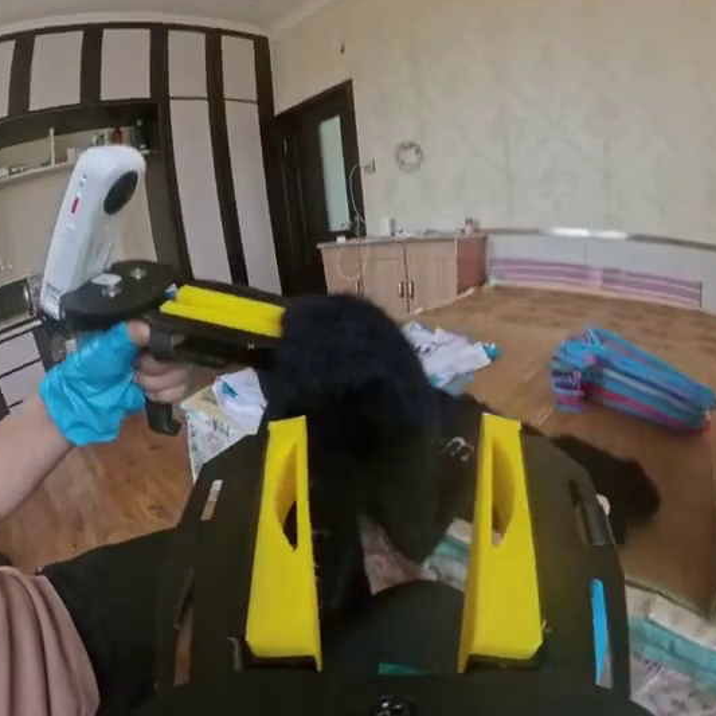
Query: So how far away from us is the spot at x=548, y=190 in this picture in m?
Result: about 2.16m
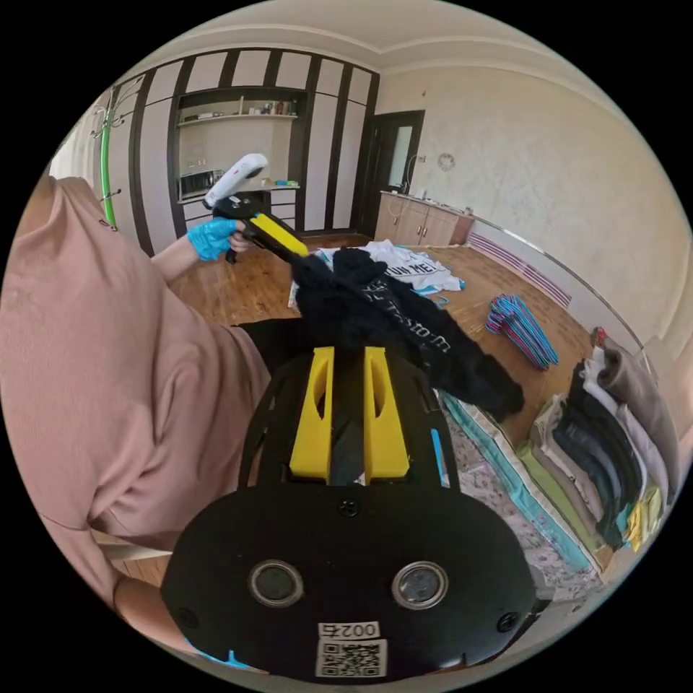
Query: So how far away from us is the spot at x=311, y=205 in this picture in m?
Result: about 2.88m
